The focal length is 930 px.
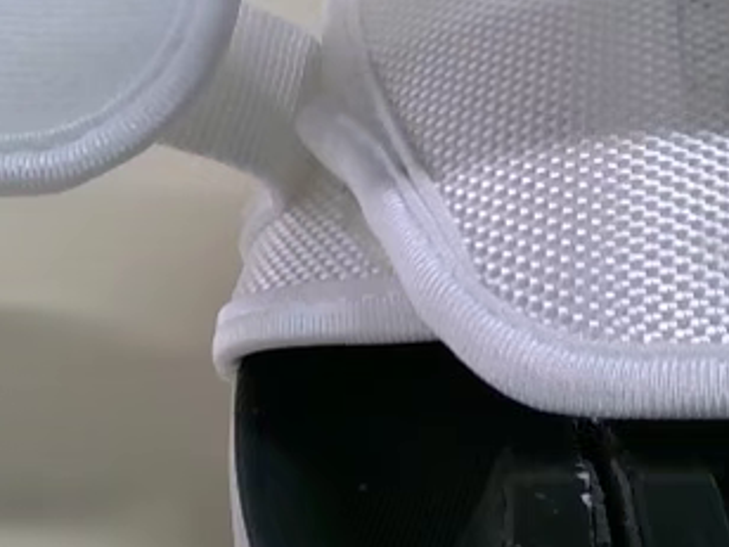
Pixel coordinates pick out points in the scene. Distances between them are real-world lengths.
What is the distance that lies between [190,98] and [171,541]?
2.24 inches

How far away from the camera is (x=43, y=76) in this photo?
0.11 m

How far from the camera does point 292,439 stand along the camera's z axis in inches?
4.27

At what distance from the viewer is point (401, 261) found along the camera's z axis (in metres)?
0.09

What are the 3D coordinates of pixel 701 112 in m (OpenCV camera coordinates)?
(0.034, -0.016, 0.093)

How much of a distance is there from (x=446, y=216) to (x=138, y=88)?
0.04 metres

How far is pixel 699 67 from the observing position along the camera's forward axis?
0.313 feet

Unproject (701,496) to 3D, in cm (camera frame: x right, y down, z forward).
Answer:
(2.7, 1.8, 7.0)

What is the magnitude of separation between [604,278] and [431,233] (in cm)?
1.8

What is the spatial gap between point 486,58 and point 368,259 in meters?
0.03

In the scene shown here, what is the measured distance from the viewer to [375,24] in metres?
0.11

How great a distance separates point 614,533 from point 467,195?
0.127 ft

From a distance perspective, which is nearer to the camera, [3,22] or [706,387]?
[706,387]

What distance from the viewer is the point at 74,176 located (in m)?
0.11

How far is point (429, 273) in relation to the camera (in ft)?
0.29

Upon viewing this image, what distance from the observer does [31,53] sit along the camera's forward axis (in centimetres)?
11.0

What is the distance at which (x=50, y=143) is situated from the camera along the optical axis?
109 mm

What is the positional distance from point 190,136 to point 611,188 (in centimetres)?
5.4

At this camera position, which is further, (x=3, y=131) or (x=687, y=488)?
(x=3, y=131)

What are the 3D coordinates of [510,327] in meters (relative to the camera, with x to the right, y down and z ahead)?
(0.013, 0.005, 0.083)
